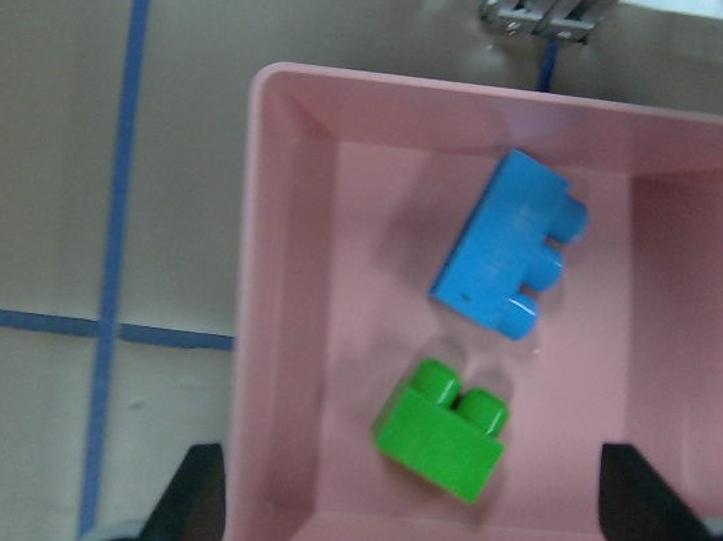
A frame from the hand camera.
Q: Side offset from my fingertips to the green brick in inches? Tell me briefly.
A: Just about 1.0 inches right.
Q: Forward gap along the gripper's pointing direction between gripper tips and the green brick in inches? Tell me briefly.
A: Around 7.4 inches forward.
